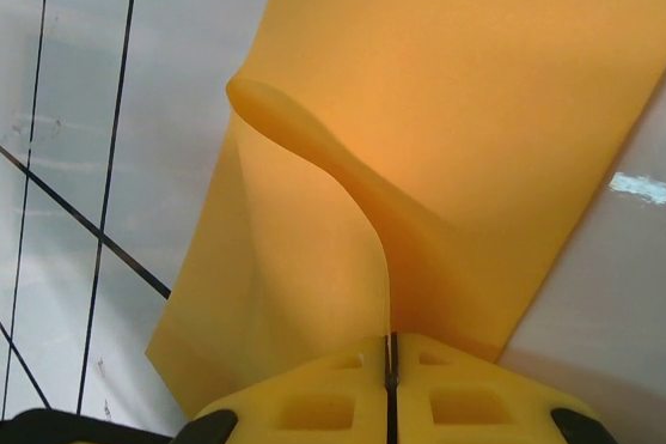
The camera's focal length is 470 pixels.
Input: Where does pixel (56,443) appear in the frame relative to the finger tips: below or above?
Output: below
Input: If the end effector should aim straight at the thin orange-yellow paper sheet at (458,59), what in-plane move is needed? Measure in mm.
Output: right by 12 / up by 54
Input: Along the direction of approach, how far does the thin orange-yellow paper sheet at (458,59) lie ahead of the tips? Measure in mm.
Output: 22
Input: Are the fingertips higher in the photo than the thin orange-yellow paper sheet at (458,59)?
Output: no
